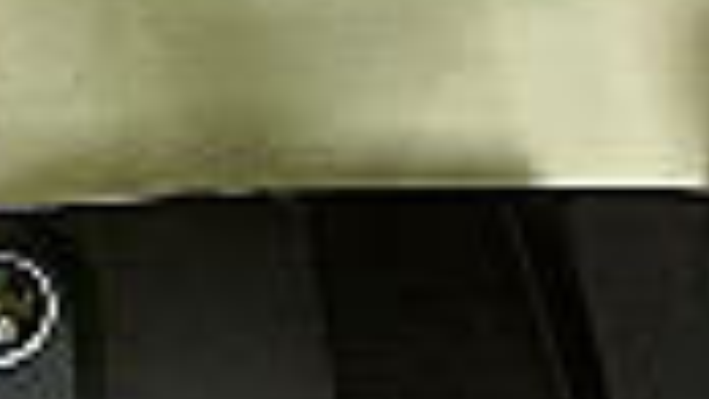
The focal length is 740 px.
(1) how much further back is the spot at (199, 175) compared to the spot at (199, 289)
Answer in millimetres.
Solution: 322
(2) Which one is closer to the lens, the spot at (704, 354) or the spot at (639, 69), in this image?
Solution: spot at (704, 354)
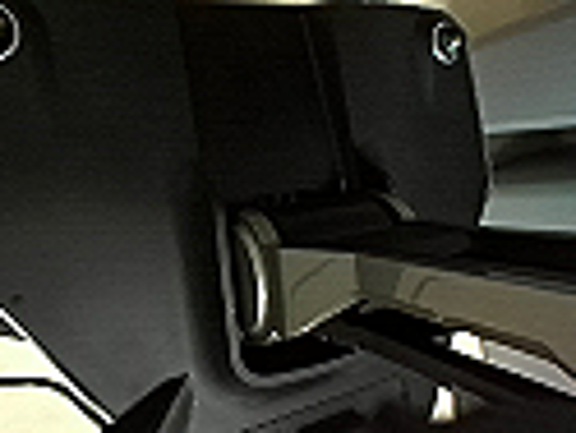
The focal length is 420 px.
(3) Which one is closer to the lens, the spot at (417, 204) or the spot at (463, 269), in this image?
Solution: spot at (463, 269)
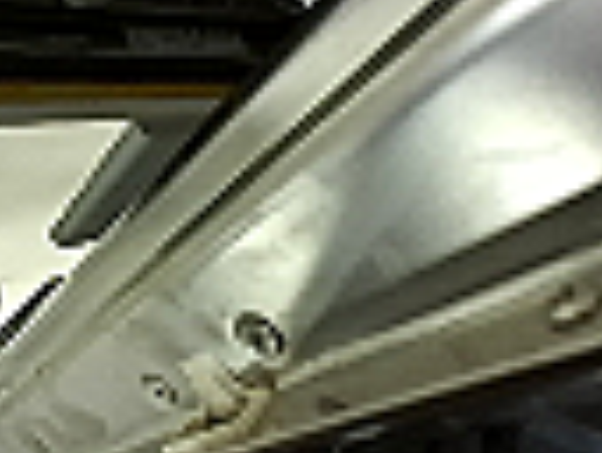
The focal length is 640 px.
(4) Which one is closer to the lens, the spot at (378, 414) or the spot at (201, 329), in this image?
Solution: spot at (378, 414)
